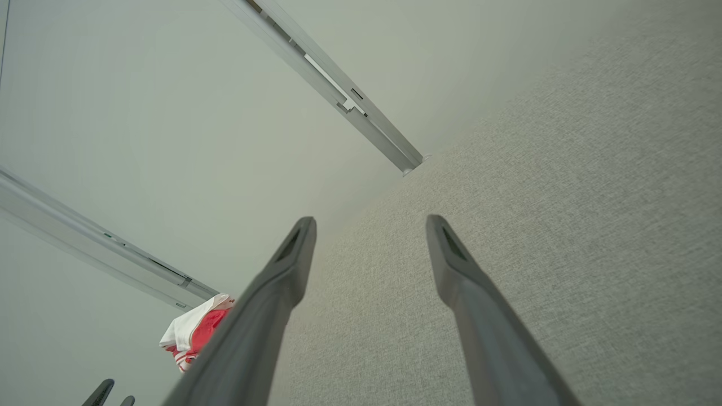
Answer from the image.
I want the one farther from the camera, point <630, 91> or point <594, 307>. point <630, 91>
Report the depth value at point <639, 324>. (in m) Number only. 0.143
delta depth point <673, 260> vs point <272, 317>? (in m) Number only. 0.073
Under 0.09 meters from the camera, point <645, 374>? no
please estimate depth for point <645, 252>
(in m) Number only. 0.158
